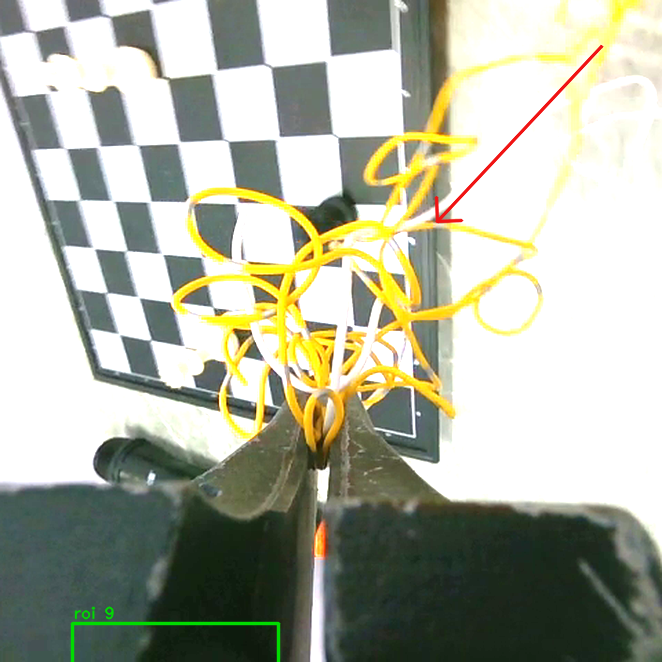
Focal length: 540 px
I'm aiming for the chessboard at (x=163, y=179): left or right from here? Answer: left
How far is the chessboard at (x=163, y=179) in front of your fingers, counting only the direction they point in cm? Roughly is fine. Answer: 21
